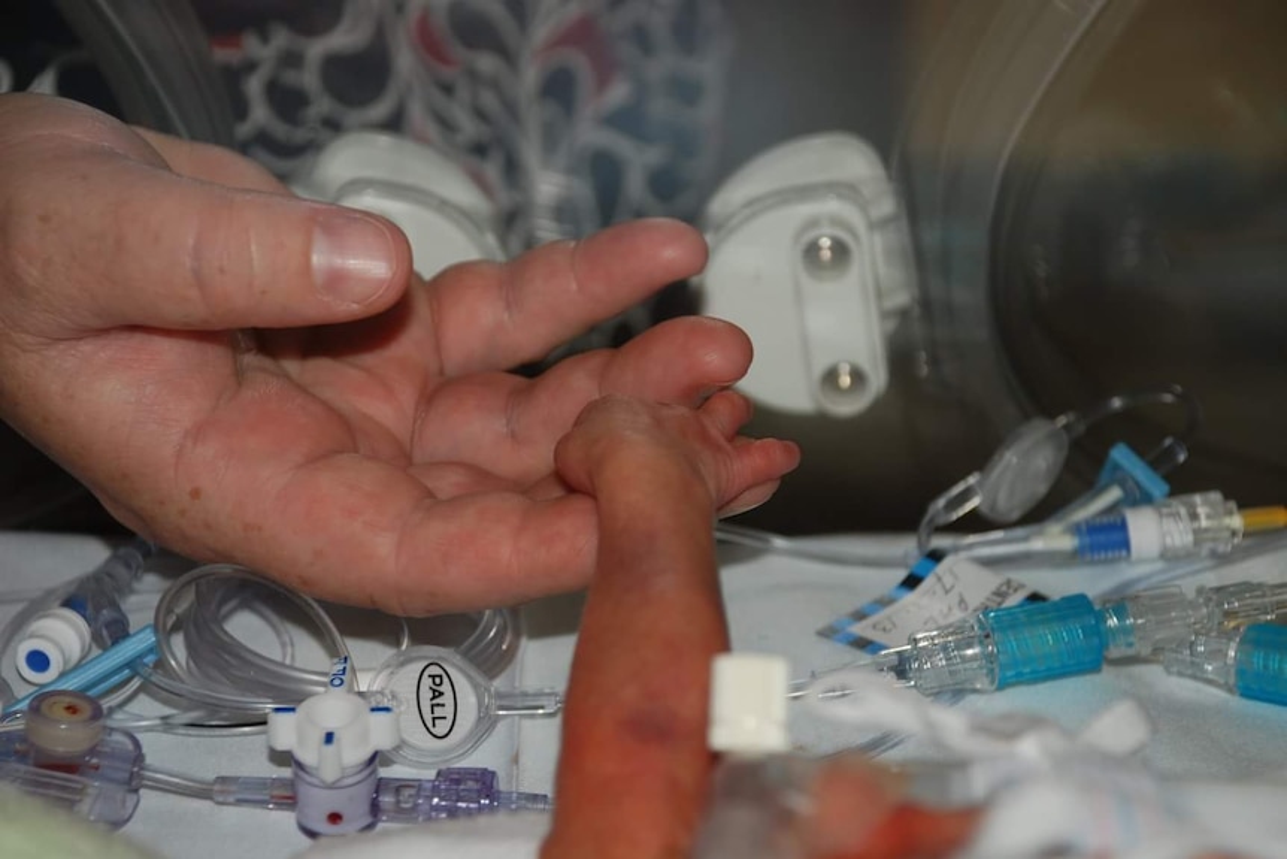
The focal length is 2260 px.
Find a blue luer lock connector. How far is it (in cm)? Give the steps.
Position in the image: (1004, 649)
Edge pixels: (878, 667), (1102, 631)
Size in pixels = sqrt((1102 - 878)**2 + (667 - 631)**2) = 227 px
Real size ~ 4.3 cm
Depth = focal length * real size / size in pixels = 2260 * 4.3 / 227 = 42.8 cm
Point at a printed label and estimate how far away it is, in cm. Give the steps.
Position in the image: (926, 604)
Edge pixels: (824, 637), (1027, 586)
Size in pixels = sqrt((1027 - 824)**2 + (637 - 586)**2) = 209 px
Real size ~ 4.2 cm
Depth = focal length * real size / size in pixels = 2260 * 4.2 / 209 = 45.4 cm
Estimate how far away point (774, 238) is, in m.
0.53
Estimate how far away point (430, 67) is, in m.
0.54
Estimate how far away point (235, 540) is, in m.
0.42
